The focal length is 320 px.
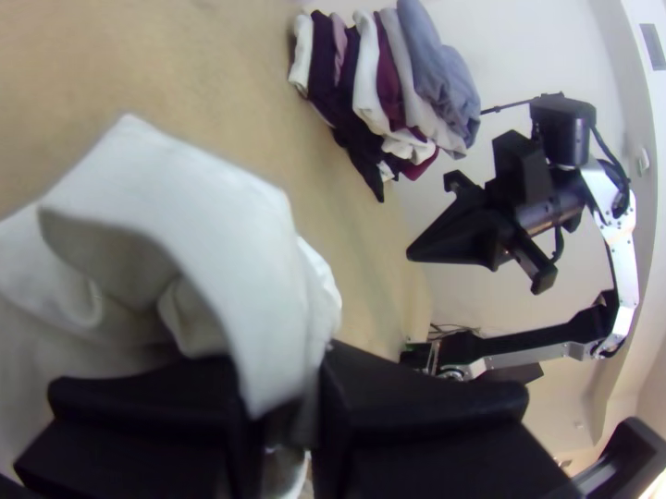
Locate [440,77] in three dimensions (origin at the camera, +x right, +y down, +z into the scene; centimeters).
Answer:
(15.4, -23.2, 37.3)

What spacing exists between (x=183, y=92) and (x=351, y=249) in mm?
295

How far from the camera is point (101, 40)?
0.537 ft

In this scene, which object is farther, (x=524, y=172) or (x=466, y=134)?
(x=466, y=134)

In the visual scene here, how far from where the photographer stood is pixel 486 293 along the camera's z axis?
5.708 feet

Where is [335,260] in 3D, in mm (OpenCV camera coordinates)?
(3, 13, 403)

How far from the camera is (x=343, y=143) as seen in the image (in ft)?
1.556

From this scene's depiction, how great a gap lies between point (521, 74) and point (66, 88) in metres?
1.716

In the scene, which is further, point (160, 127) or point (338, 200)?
point (338, 200)

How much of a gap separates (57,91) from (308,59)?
0.330m

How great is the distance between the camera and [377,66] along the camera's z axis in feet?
1.266

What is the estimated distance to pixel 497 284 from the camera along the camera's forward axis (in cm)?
167.8

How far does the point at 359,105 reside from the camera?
0.381 metres

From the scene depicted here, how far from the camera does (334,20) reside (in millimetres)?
402

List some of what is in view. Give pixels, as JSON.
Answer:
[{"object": "white t-shirt", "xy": [171, 204]}]

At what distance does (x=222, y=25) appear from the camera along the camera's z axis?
0.292 m

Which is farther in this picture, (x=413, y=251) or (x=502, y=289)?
(x=502, y=289)

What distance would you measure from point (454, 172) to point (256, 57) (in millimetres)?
271
